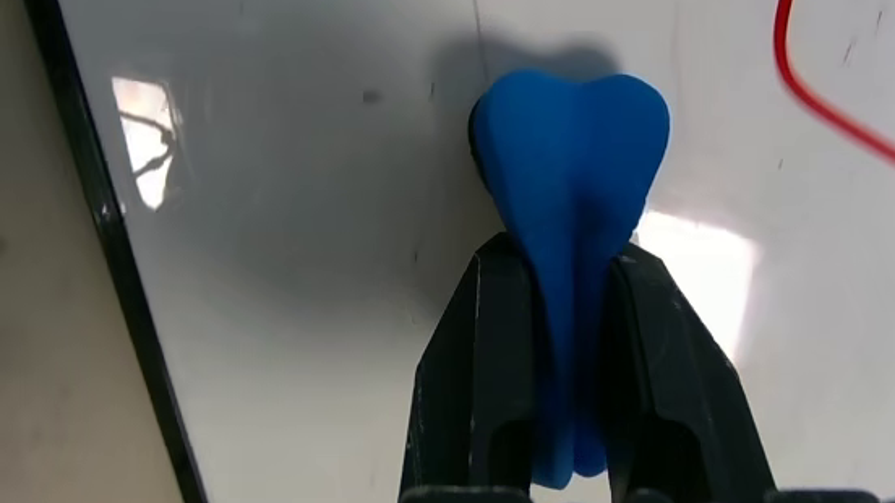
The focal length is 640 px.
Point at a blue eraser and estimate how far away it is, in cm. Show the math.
Location: (569, 172)
Endpoints: (571, 80), (571, 476)
Size in pixels = 476 − 80 = 396 px
Actual size ≈ 6.8 cm
Depth = focal length × actual size ÷ size in pixels = 640 × 6.8 ÷ 396 = 11.0 cm
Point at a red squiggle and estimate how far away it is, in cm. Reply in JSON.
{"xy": [829, 112], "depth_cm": 12.9}
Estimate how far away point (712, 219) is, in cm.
13.2
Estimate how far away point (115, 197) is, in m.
0.12
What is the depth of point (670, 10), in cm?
11.9
